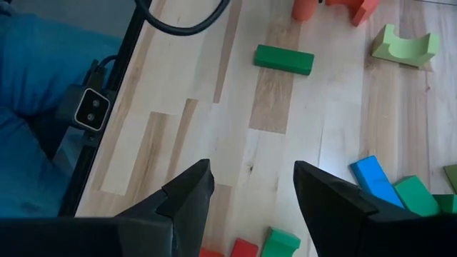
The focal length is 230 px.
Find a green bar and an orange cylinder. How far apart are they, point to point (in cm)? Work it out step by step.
Green bar: at (286, 60), depth ≈ 29.6 cm
Orange cylinder: at (300, 15), depth ≈ 31.7 cm
Offset across the image ≈ 7.3 cm
Depth offset = 31.7 − 29.6 = 2.1 cm
Straight-line distance = √(offset across the image² + depth offset²) = √(7.3² + 2.1²) = 7.6 cm
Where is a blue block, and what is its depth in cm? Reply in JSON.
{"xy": [375, 184], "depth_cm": 24.5}
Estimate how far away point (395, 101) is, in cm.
28.4
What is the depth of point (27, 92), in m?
0.589
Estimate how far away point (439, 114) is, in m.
0.275
